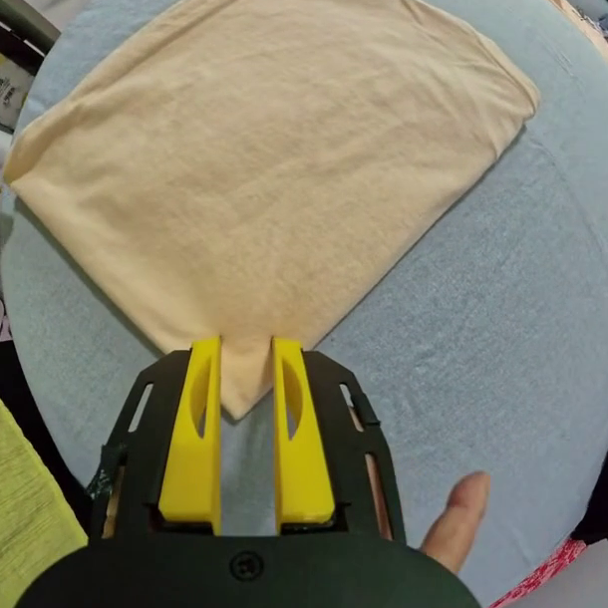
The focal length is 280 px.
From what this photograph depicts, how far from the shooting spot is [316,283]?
8.30 inches

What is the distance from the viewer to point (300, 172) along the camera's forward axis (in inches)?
8.05

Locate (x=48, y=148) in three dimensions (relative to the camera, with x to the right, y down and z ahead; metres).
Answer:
(-0.231, -0.168, 0.175)

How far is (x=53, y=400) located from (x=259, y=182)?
0.304 m

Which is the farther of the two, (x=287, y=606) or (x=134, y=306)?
(x=134, y=306)

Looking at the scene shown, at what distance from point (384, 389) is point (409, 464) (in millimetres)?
91

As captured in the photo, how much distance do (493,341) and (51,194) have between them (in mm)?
439

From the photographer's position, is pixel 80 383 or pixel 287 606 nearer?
pixel 287 606

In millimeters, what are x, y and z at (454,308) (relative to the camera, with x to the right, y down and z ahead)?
(137, 0, 240)

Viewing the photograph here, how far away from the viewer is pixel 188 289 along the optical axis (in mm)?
201

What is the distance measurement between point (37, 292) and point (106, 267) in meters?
0.118

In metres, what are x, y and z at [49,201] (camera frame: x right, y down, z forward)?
(-0.222, -0.107, 0.178)

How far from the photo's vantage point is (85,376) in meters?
0.211

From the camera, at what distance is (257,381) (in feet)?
0.693

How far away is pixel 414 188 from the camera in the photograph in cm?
21.3

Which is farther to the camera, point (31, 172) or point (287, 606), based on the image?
point (31, 172)

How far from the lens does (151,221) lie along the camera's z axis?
19.1cm

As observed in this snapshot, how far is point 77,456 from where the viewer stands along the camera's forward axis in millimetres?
211

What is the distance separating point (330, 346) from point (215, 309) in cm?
9.8

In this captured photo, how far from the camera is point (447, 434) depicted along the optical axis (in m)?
0.245

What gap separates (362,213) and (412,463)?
0.773 ft
